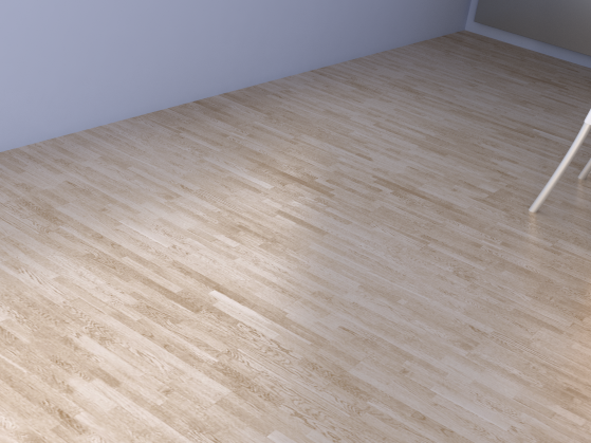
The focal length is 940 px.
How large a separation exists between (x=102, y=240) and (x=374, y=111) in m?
1.72

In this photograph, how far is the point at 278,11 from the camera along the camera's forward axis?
160 inches

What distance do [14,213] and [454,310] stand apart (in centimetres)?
130

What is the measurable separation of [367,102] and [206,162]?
112 centimetres

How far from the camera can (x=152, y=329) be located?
2.33 metres

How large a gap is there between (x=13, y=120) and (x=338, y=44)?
1945 mm

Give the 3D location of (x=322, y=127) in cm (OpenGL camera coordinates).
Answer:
(11, 38, -378)

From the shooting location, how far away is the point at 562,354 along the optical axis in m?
2.51

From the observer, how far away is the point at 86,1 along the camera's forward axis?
124 inches

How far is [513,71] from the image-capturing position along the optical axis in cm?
499

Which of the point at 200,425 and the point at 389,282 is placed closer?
the point at 200,425

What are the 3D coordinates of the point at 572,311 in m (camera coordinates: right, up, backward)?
(0.80, -0.26, -2.73)

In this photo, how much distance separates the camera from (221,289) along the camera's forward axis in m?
2.55

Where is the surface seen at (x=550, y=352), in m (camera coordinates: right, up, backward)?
(0.67, -0.34, -2.51)

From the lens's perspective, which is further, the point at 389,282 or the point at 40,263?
the point at 389,282

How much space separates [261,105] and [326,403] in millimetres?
1970

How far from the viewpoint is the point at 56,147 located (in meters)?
3.22

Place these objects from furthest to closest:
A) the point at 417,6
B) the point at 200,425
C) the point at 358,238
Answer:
the point at 417,6 > the point at 358,238 > the point at 200,425

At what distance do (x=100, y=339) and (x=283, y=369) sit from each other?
0.44m

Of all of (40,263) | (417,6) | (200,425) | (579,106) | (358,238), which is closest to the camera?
(200,425)

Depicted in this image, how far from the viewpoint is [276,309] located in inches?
98.5

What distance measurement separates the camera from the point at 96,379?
6.98 feet

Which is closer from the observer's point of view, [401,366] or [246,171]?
[401,366]
